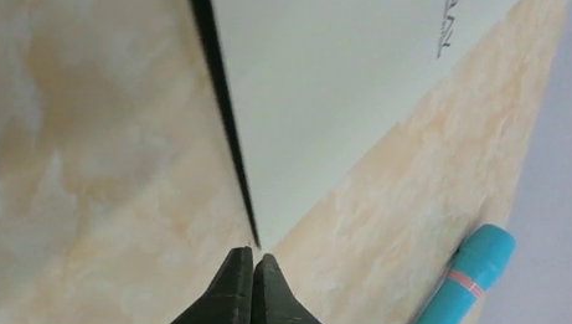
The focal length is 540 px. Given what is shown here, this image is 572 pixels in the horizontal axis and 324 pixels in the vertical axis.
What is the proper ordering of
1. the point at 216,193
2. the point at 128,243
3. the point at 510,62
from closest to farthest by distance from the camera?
the point at 128,243
the point at 216,193
the point at 510,62

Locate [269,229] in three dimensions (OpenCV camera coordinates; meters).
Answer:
(-0.008, 0.032, 0.254)

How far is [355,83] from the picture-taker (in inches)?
10.29

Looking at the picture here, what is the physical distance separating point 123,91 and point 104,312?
0.276 feet

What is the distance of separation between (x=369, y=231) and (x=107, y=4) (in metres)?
0.25

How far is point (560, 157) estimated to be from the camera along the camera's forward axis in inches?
23.54

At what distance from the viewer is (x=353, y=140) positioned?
281 millimetres

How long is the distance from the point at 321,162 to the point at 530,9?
24.5 cm

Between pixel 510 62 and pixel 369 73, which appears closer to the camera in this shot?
pixel 369 73

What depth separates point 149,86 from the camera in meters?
0.17

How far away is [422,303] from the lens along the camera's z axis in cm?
53.8

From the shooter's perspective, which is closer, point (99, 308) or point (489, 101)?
point (99, 308)

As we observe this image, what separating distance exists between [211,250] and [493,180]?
400 millimetres

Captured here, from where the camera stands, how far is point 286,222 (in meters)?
0.27

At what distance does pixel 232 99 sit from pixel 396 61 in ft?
0.39

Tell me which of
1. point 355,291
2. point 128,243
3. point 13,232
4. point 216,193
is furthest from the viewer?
point 355,291

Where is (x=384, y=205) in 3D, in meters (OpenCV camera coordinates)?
(0.063, 0.029, 0.351)

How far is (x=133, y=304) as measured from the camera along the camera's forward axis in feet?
0.66

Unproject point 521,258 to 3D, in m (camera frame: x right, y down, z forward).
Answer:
(0.314, 0.131, 0.730)

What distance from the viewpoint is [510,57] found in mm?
424

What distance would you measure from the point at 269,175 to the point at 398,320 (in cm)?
31.5

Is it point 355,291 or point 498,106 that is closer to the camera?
point 355,291

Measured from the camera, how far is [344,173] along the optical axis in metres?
0.29
